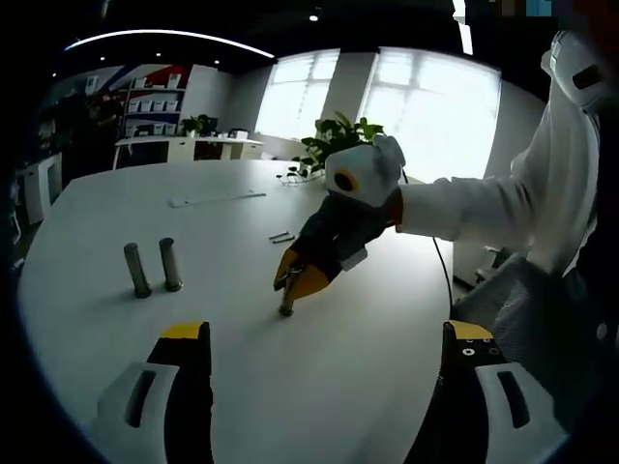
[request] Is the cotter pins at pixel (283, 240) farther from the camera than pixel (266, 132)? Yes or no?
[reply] No.
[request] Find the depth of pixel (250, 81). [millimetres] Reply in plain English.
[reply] The depth of pixel (250, 81) is 3663 mm.
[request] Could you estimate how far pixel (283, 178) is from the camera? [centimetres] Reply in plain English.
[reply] Pixel (283, 178) sits 86.0 cm from the camera.
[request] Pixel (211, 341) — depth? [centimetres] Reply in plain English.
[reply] Pixel (211, 341) sits 16.5 cm from the camera.
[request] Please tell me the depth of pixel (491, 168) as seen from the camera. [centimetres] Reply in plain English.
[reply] Along the camera's viewing axis, pixel (491, 168) is 166.5 cm out.
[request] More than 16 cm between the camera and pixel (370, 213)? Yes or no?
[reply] Yes.
